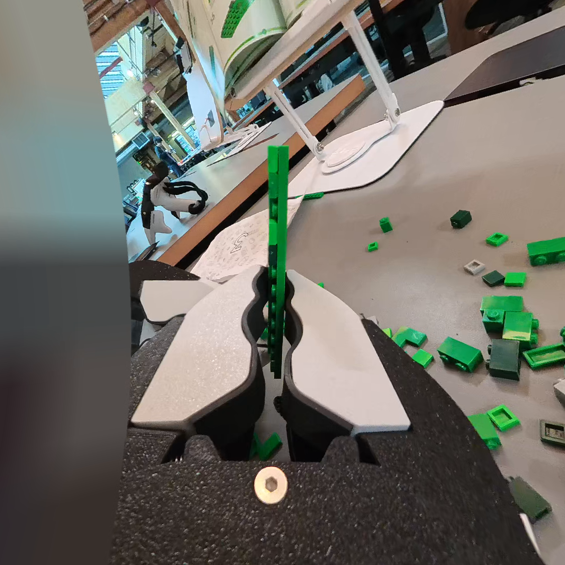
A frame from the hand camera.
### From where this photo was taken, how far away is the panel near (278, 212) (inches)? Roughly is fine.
Around 4 in.

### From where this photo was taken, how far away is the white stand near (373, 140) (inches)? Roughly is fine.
Around 16 in.

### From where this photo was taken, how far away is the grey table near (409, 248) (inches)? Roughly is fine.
Around 9 in.

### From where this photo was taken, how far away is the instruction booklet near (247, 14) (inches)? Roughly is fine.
Around 12 in.

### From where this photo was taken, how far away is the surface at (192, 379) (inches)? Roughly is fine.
Around 3 in.

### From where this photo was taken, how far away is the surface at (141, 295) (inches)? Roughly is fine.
Around 7 in.

